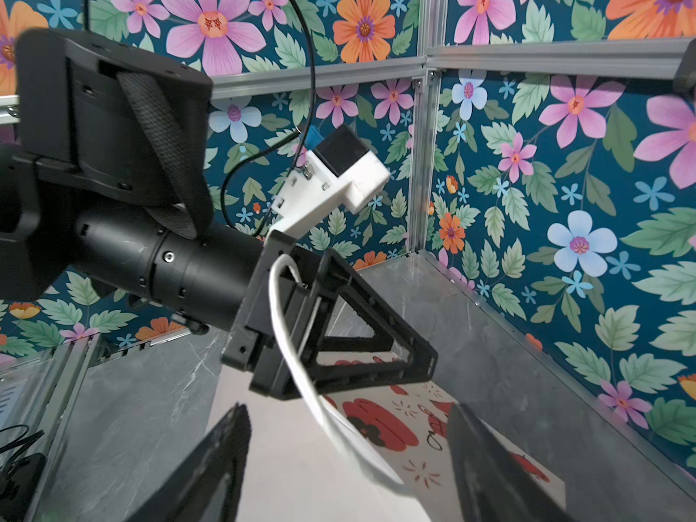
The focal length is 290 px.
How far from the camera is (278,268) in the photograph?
13.4 cm

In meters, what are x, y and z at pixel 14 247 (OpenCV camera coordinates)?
(-0.142, -0.006, 0.124)

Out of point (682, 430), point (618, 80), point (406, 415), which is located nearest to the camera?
point (406, 415)

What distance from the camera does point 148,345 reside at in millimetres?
565

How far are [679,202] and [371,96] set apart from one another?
47.3cm

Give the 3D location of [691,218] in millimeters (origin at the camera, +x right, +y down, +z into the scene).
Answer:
(357, -42, 304)

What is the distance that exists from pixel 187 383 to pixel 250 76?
478 millimetres

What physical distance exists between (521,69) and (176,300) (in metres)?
0.478

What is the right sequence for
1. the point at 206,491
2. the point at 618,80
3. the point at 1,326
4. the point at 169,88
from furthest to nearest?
the point at 1,326
the point at 618,80
the point at 169,88
the point at 206,491

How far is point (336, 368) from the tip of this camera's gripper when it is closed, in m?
0.044

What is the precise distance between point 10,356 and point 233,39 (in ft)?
2.188

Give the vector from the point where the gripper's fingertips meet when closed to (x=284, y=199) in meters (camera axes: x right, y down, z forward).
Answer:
(-0.038, -0.084, 0.087)

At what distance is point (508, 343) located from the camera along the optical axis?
1.662 feet

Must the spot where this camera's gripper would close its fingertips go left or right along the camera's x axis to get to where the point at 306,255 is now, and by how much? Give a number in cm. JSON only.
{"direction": "left", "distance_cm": 2.0}

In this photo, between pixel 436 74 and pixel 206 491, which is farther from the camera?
pixel 436 74

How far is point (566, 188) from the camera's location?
410 mm

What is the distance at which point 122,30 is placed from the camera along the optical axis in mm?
393

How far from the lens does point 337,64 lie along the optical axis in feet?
1.705

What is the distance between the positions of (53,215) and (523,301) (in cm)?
60.0

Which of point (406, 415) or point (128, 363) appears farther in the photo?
point (128, 363)

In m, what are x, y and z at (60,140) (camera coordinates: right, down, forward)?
(-0.117, -0.046, 0.118)

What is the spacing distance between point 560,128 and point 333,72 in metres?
0.357

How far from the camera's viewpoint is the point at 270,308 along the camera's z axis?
0.444ft

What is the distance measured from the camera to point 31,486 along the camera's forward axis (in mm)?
379

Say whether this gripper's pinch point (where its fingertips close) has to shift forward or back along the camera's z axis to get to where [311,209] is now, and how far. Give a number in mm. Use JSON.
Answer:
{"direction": "forward", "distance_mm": 79}

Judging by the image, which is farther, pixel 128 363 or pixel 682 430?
pixel 128 363

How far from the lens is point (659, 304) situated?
1.145 feet
